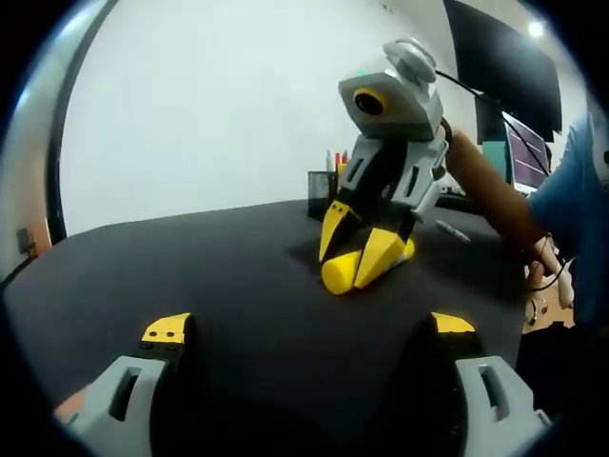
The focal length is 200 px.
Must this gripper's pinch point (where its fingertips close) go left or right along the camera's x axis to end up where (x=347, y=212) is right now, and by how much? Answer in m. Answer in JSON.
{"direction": "right", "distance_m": 0.037}

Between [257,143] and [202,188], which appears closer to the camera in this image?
[202,188]

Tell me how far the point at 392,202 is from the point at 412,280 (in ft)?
0.257

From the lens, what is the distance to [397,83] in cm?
9.5

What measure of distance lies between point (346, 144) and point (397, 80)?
0.773m

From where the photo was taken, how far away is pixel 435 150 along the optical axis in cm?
12.1

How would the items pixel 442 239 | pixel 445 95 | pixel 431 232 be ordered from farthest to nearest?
pixel 445 95
pixel 431 232
pixel 442 239

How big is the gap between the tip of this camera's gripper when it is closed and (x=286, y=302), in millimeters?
21

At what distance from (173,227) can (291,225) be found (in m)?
0.266

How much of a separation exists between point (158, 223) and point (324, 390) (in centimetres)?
53.5

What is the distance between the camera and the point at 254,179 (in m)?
0.636

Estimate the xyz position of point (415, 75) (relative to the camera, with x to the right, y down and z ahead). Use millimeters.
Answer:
(75, -107, 94)

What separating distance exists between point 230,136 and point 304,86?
1.182 feet

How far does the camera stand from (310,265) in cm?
20.4

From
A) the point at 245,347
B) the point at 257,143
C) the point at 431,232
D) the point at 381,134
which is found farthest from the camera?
the point at 257,143

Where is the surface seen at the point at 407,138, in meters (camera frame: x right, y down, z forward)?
(0.082, -0.075, 0.139)

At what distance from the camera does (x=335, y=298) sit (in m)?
0.144

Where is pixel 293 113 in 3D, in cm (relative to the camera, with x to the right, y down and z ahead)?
(-5.3, -42.3, 64.8)

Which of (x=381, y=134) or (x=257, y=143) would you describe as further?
(x=257, y=143)

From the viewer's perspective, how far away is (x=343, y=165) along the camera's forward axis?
1.199 feet

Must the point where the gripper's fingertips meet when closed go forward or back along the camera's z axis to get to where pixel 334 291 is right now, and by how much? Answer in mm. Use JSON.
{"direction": "forward", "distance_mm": 26}

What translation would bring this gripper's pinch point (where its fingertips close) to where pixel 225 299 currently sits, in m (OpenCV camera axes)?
(-0.061, 0.003, 0.015)

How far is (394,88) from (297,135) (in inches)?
25.21

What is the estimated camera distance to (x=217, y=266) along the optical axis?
19.7cm

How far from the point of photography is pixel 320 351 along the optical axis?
0.093 metres

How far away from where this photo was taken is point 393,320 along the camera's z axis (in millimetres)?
113

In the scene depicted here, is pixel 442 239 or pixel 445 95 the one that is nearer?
pixel 442 239
